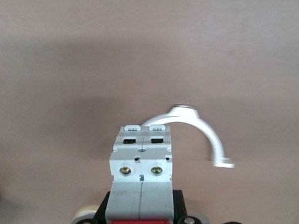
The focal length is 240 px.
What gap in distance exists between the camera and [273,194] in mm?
338

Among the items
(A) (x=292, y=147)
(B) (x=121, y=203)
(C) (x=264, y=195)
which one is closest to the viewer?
(B) (x=121, y=203)

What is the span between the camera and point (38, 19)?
28.0 cm

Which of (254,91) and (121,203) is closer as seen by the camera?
(121,203)

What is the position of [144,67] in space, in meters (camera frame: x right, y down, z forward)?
(-0.005, -0.054, 0.291)

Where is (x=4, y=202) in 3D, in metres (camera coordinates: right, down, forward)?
(-0.221, 0.139, 0.360)

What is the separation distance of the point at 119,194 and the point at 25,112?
0.241 metres

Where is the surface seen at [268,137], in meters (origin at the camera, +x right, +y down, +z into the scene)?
(0.164, 0.036, 0.312)

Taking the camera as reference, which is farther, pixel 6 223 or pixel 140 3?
pixel 6 223

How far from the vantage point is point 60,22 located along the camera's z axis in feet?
0.919

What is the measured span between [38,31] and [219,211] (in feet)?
1.154

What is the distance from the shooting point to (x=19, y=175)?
345mm

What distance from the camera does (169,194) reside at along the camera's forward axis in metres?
0.128

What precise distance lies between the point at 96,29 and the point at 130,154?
0.642 ft

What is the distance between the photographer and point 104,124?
0.315 meters

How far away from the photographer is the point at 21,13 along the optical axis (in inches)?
10.99

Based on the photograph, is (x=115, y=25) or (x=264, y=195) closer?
(x=115, y=25)

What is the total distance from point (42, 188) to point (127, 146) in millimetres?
269

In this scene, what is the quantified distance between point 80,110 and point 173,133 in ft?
0.416

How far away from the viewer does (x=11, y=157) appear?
0.336m

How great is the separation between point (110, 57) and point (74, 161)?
0.155 metres

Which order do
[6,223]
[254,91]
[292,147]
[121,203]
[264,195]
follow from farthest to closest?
[6,223] > [264,195] > [292,147] > [254,91] > [121,203]

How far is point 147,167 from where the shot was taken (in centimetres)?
13.3
